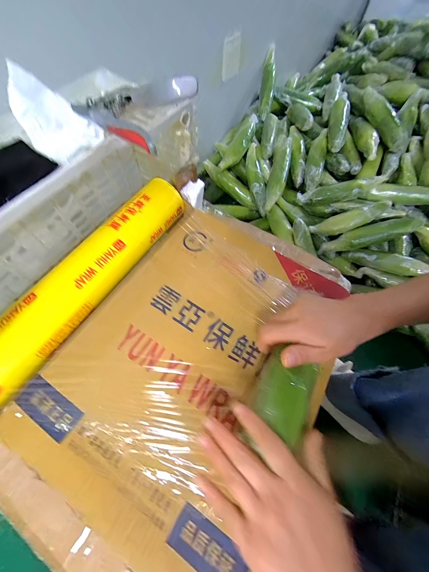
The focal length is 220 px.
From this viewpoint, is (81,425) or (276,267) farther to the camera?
(276,267)

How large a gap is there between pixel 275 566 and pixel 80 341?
0.987ft

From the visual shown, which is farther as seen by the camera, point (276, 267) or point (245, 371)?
point (276, 267)

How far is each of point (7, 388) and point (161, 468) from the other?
214 mm

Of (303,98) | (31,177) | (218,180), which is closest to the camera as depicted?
(31,177)

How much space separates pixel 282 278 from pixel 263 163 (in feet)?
1.872

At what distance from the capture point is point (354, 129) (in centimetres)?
74.3

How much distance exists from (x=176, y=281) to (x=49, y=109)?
0.256 metres

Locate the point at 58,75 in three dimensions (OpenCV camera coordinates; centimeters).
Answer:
(-73.2, -98.6, 103.5)

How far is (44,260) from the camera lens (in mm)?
387

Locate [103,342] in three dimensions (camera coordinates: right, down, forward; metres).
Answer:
(-0.153, 0.078, 0.305)

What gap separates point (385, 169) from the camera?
2.308 feet

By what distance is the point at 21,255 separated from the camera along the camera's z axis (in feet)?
1.141

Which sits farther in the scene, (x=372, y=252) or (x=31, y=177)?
(x=372, y=252)

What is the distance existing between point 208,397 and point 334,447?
0.416 m

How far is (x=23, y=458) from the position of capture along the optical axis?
246mm

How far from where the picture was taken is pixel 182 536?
0.741ft

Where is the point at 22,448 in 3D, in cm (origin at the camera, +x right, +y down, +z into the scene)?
(-21.7, 18.4, 25.0)

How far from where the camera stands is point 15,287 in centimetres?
36.4

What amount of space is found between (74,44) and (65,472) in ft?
4.887

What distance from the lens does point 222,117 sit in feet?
3.455

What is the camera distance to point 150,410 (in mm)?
276

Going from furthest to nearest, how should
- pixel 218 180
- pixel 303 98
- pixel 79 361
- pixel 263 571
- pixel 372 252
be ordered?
pixel 303 98, pixel 218 180, pixel 372 252, pixel 79 361, pixel 263 571
